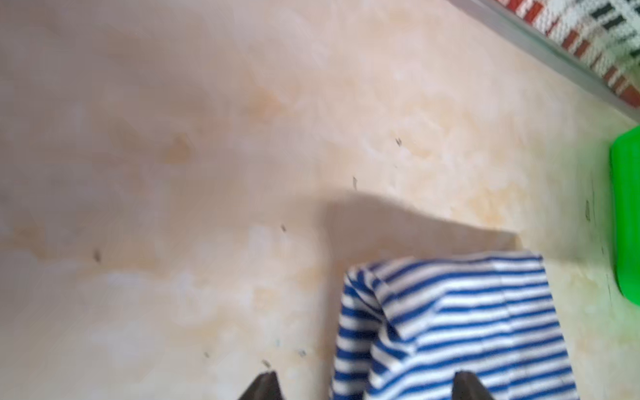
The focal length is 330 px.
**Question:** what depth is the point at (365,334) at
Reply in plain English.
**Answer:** The distance from the camera to the point at (365,334) is 160 millimetres.

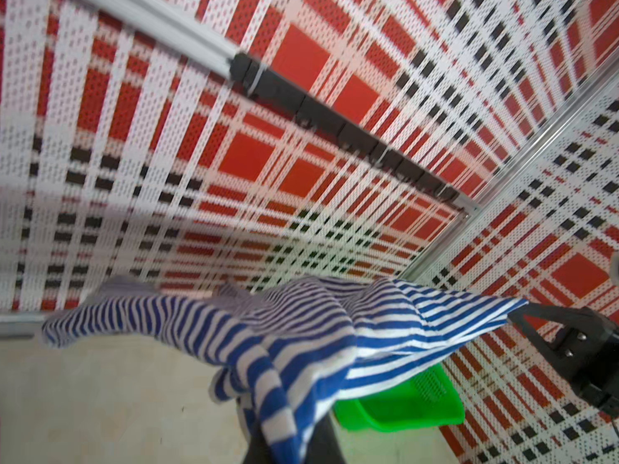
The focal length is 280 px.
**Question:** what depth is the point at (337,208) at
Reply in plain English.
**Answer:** The distance from the camera to the point at (337,208) is 605 millimetres.

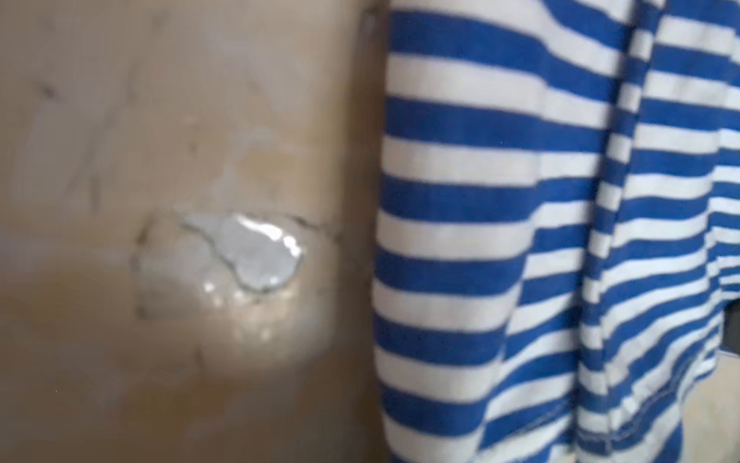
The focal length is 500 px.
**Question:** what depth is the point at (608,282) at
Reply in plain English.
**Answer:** The distance from the camera to the point at (608,282) is 100 millimetres.

